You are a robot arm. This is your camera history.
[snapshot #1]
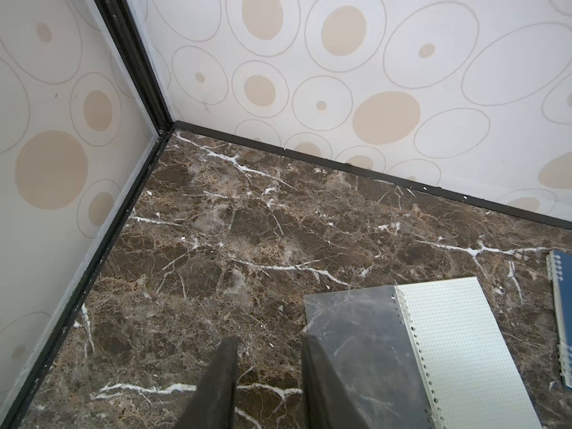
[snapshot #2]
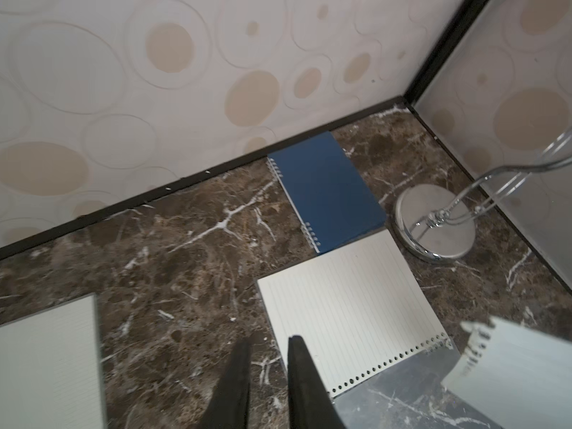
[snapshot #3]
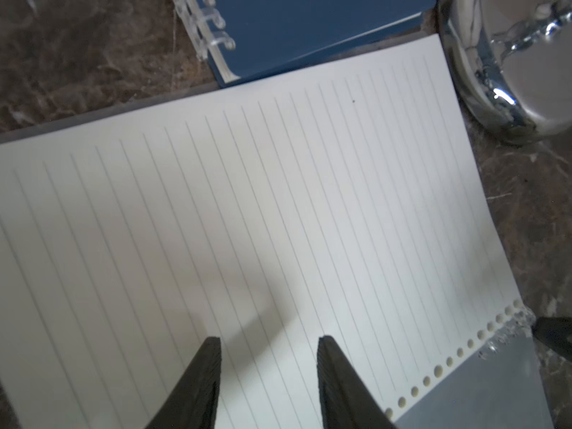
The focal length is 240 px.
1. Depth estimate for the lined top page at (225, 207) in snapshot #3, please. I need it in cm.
11.0 cm
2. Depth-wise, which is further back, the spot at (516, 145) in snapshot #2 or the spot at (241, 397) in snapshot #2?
the spot at (516, 145) in snapshot #2
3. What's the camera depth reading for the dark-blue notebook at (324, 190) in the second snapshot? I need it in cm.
47.0 cm
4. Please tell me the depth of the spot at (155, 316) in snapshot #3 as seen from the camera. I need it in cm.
9.7 cm
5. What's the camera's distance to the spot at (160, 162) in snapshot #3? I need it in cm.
10.1 cm
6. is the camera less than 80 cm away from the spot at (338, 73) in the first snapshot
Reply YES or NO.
YES
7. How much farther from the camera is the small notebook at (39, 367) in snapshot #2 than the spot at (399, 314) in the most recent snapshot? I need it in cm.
16.3 cm
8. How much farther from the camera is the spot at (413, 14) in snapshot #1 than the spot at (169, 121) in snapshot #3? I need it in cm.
20.0 cm
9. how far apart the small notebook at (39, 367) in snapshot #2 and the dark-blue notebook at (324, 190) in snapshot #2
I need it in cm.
50.6 cm
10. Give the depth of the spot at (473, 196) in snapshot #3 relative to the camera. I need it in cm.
17.5 cm
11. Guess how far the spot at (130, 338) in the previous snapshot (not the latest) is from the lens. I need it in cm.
34.0 cm
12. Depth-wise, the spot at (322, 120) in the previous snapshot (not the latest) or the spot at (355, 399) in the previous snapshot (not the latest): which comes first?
the spot at (355, 399) in the previous snapshot (not the latest)
